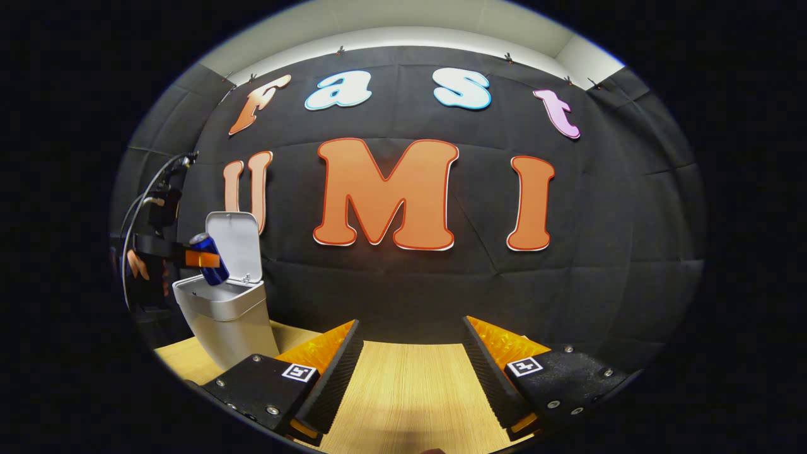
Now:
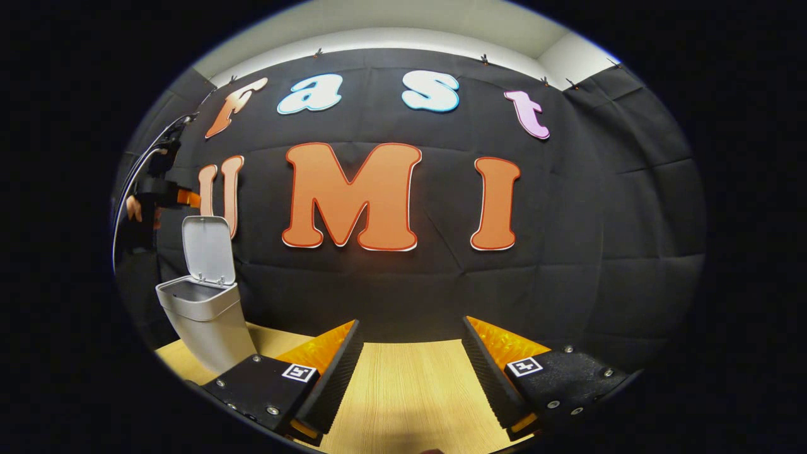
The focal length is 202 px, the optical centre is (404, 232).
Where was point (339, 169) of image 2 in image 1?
[374, 165]
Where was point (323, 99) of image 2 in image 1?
[353, 95]
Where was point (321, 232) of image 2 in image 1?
[354, 230]
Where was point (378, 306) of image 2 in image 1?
[410, 306]
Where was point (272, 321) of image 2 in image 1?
[299, 321]
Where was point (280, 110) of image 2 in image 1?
[308, 105]
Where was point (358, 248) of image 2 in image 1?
[393, 247]
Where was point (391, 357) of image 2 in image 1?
[417, 358]
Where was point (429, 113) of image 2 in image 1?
[462, 111]
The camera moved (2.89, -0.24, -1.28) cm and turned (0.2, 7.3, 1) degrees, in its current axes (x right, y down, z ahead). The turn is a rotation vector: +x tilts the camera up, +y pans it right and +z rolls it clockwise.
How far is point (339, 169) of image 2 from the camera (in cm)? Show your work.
Match in image 1: (374, 165)
Lens distortion: too large to triangulate
Depth by eye ~ 48.9 cm
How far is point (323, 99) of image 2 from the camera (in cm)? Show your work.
Match in image 1: (353, 95)
Lens distortion: too large to triangulate
Depth by eye ~ 48.6 cm
